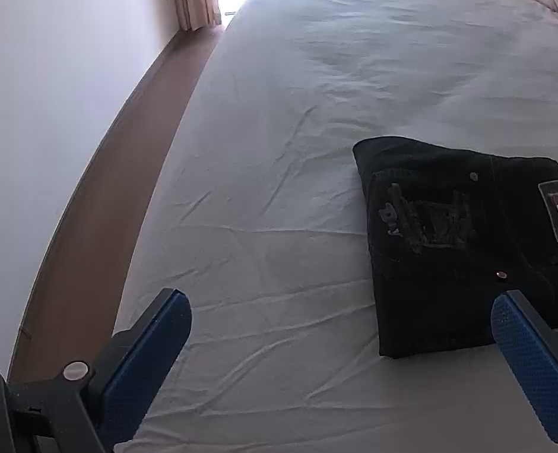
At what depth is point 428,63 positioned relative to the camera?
20.29 inches

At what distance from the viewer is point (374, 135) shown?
40.1 centimetres

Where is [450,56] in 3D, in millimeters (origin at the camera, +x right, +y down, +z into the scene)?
(289, -293, 532)

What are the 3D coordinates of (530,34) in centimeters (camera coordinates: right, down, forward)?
(58.3, -45.3, 62.8)

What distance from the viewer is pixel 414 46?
1.849 feet

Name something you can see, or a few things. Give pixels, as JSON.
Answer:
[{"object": "white bed sheet", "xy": [351, 91]}]

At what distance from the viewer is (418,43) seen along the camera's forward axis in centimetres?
57.1

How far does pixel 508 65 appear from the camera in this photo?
0.516 m

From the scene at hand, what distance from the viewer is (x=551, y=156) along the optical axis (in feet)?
1.169

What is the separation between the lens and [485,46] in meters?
0.568

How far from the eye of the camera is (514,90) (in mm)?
457
